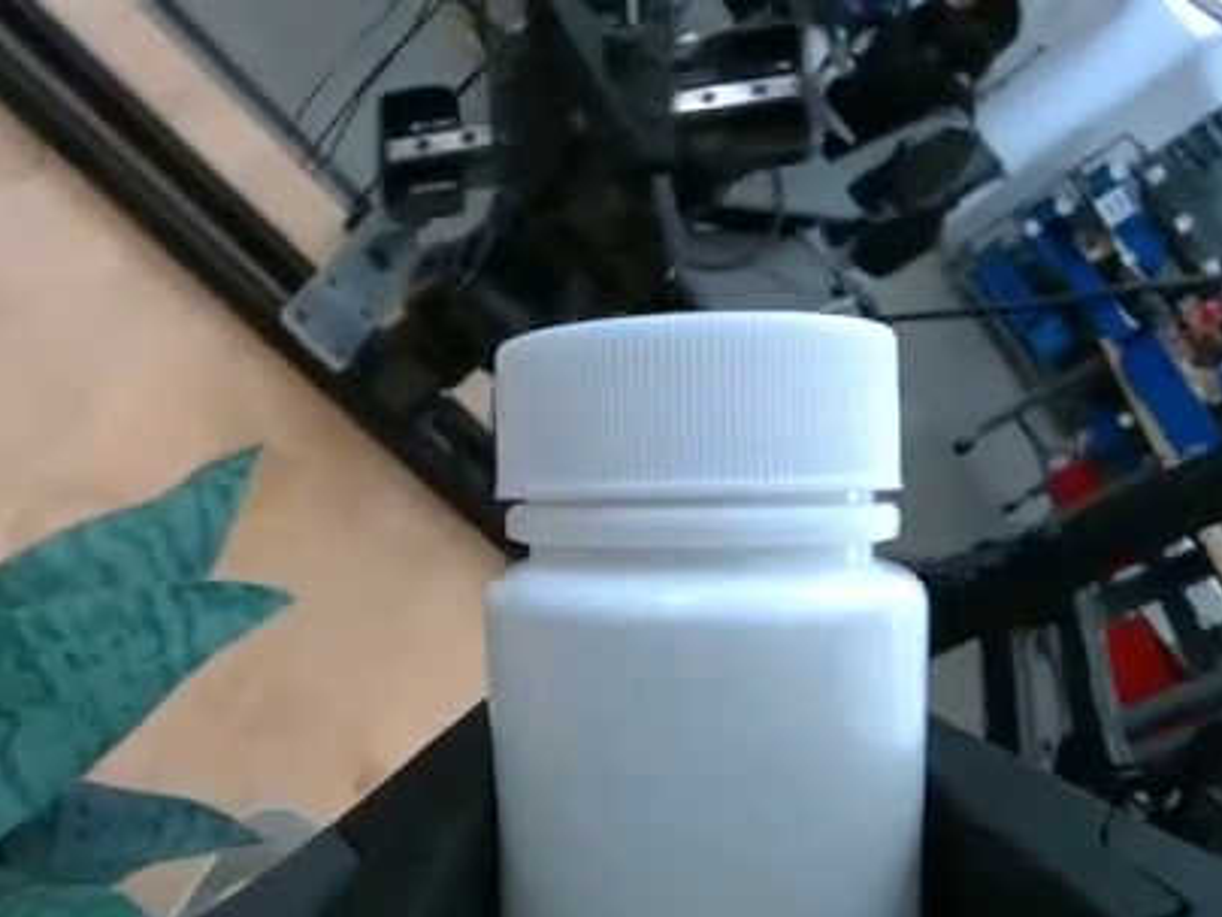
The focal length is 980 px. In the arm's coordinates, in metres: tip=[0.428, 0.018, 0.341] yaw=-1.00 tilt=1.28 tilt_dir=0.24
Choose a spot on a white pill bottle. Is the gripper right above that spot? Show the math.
White pill bottle: pixel (706, 667)
Where the gripper would land: below the picture
Error right in the picture: about -0.024 m
Error up in the picture: about -0.017 m (measured in the arm's xy plane; from this camera angle, the point appears above the landing spot)
Picture right, in the arm's axes = (cos(yaw), sin(yaw)) = (cos(-1.00), sin(-1.00)) = (0.540, -0.841)
Picture up, in the arm's axes = (-sin(yaw), cos(yaw)) = (0.841, 0.540)
Move = error right * picture right + error up * picture up = -0.024 * (0.540, -0.841) + (-0.017) * (0.841, 0.540) = (-0.027, 0.011) m
Goal = tip + move = (0.428, 0.018) + (-0.027, 0.011) = (0.401, 0.029) m
Length of the move = sqrt((-0.027)^2 + 0.011^2) = 0.029 m
Lined up (within 0.02 m)? 0.029 >= 0.02, so no
